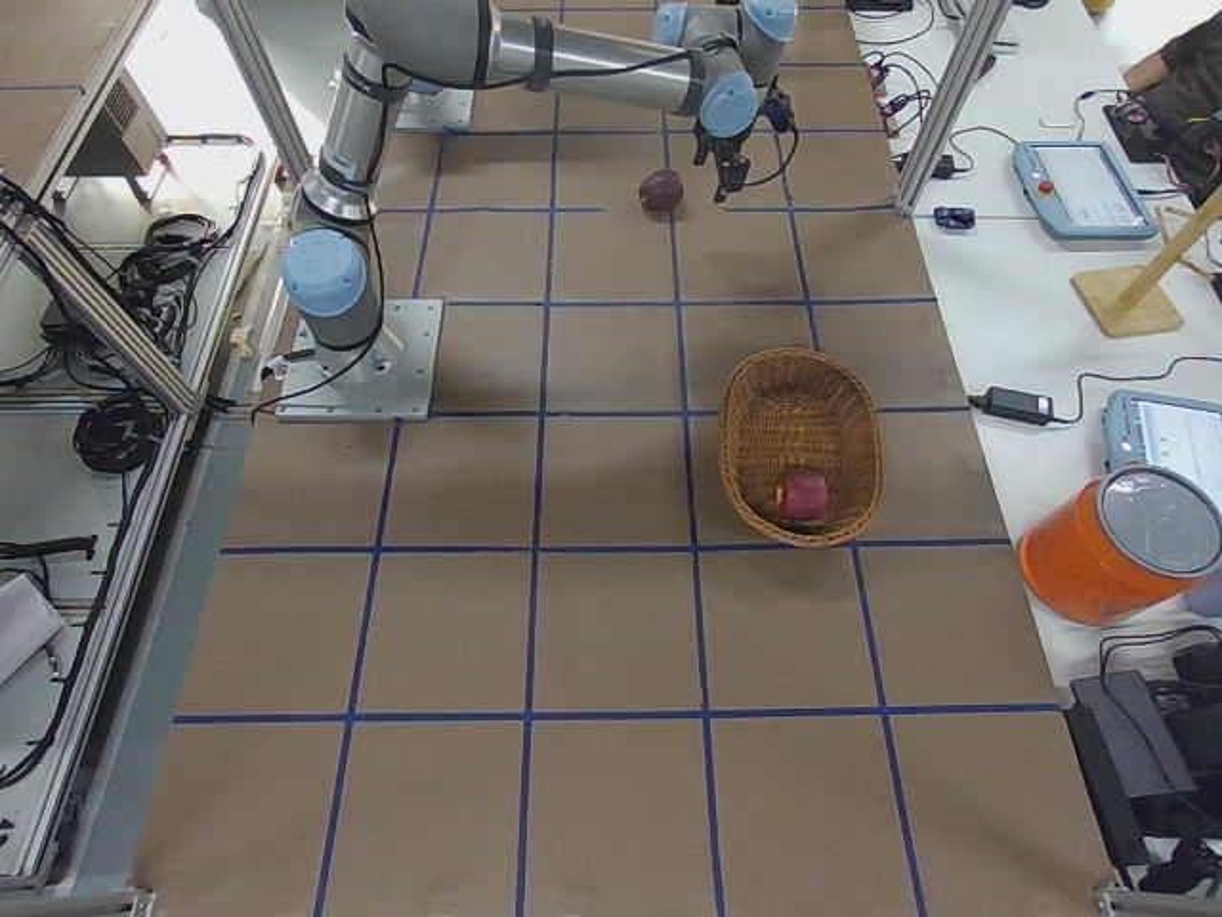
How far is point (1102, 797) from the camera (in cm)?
88.9
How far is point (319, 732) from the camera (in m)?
0.935
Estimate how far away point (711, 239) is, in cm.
137.3
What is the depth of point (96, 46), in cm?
165.6
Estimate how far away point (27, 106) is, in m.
1.542
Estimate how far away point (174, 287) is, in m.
2.158
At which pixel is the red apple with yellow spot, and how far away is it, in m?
(800, 497), 1.008 m
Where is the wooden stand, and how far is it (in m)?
(1123, 300), 1.371 m
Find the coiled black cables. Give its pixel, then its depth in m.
(115, 432), 1.990 m
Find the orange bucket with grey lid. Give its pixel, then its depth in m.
(1123, 543), 0.917 m
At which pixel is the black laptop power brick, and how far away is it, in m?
(1028, 407), 1.249 m
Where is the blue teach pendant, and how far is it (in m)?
(1079, 190), 1.516 m
